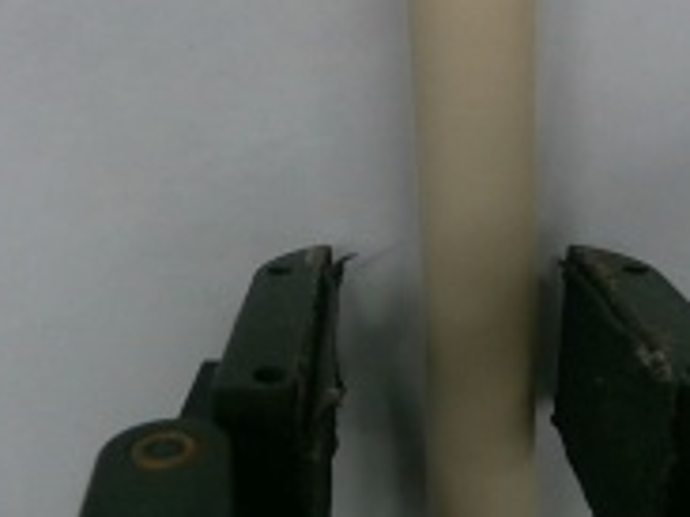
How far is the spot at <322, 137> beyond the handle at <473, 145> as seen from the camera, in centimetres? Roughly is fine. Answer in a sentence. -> In this image, the spot at <322, 137> is behind the handle at <473, 145> by roughly 2 centimetres.
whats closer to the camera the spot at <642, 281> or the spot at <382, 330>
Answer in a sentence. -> Of the spot at <642, 281> and the spot at <382, 330>, the one in front from the camera's view is the spot at <642, 281>.
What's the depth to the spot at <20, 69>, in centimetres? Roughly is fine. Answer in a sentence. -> From the look of it, the spot at <20, 69> is 10 centimetres from the camera.
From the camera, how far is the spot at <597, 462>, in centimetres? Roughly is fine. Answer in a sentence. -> Looking through the camera, the spot at <597, 462> is about 8 centimetres away.
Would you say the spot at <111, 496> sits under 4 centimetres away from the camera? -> no
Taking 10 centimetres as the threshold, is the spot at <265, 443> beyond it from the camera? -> no
